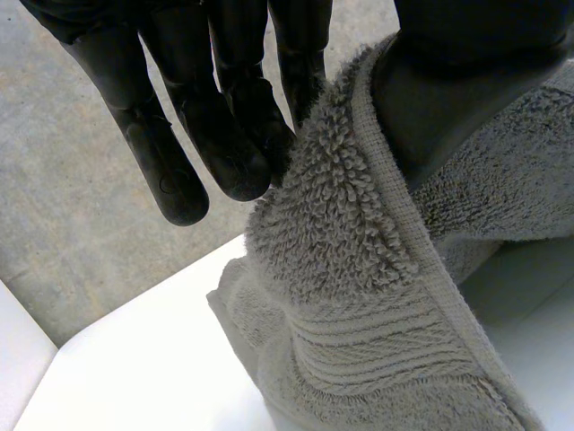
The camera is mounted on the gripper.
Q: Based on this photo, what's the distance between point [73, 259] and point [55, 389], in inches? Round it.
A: About 9in.
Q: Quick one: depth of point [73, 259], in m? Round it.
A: About 0.61m.
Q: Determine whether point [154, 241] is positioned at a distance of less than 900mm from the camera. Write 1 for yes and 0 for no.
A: 1
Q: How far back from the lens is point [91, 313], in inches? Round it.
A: About 25in.
